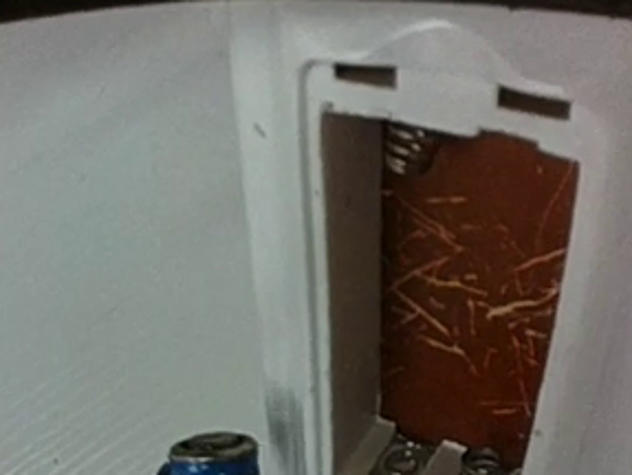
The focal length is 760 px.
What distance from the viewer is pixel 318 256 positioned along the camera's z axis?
7.3 cm

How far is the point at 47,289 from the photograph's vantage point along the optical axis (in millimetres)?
298

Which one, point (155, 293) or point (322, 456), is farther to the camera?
point (155, 293)

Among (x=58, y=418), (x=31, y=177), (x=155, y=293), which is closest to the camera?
(x=58, y=418)

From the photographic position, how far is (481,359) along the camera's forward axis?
0.073 m

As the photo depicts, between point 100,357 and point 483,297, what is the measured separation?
24.1cm

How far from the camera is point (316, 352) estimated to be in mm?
78

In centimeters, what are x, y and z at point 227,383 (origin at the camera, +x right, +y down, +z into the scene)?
(-3.3, 5.5, 28.0)

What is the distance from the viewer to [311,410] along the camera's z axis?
8.1cm

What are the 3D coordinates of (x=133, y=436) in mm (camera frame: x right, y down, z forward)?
(-69, 75, 272)

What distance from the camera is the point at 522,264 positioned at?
0.216 feet

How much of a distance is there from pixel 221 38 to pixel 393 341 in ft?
0.959

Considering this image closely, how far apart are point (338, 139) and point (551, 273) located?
22 millimetres

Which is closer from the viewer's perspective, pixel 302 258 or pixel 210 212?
pixel 302 258

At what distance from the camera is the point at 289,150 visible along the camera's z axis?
6.9cm

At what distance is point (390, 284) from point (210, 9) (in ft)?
1.007

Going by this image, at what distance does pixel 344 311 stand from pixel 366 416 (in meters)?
0.015

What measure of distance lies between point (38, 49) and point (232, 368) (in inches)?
7.51

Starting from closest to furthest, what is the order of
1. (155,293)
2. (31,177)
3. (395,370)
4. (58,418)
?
(395,370), (58,418), (155,293), (31,177)

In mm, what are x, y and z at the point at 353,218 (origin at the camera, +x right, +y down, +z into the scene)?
(4, -2, 72)

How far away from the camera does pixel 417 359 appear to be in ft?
0.255

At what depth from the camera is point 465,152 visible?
0.065 metres

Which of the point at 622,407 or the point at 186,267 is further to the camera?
the point at 186,267
